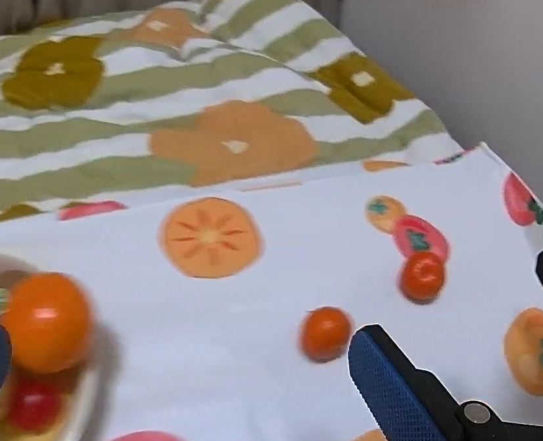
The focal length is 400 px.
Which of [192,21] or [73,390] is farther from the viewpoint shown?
[192,21]

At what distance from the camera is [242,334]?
0.918ft

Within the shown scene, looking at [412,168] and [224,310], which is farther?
[412,168]

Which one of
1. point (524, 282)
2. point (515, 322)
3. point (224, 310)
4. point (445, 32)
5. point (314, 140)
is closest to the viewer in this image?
point (224, 310)

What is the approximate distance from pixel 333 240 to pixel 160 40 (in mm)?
777

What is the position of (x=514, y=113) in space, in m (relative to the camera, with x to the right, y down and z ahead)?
(0.585, -0.235, 0.799)

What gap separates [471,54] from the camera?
2.850 ft

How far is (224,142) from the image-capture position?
0.686m

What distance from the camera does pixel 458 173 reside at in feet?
1.447

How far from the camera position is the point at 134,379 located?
244 millimetres

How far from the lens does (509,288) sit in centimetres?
34.0

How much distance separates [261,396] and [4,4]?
1.141 m

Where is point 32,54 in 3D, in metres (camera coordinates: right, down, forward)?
(-0.551, -0.404, 0.778)

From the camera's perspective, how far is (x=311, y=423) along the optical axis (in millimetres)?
243

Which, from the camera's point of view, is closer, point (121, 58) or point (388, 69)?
point (121, 58)

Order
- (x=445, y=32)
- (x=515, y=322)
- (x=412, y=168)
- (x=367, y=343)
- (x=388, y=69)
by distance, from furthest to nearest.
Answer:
(x=388, y=69), (x=445, y=32), (x=412, y=168), (x=515, y=322), (x=367, y=343)

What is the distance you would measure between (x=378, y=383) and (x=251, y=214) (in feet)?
0.882

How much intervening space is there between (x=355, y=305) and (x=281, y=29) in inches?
33.47

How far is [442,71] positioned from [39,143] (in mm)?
1000

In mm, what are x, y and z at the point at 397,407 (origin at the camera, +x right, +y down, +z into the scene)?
(32, 44, 86)

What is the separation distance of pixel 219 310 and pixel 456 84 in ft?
3.127

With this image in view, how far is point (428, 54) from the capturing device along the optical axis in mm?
1011

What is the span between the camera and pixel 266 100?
29.85 inches
